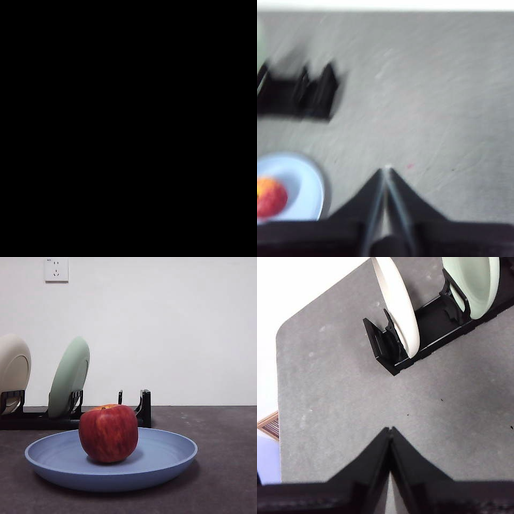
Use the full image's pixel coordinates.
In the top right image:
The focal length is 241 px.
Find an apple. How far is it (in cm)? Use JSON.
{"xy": [262, 197], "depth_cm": 41.4}
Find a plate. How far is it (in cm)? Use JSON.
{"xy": [304, 187], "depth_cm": 49.0}
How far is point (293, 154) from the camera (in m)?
0.535
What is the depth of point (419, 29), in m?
0.730
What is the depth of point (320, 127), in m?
0.567
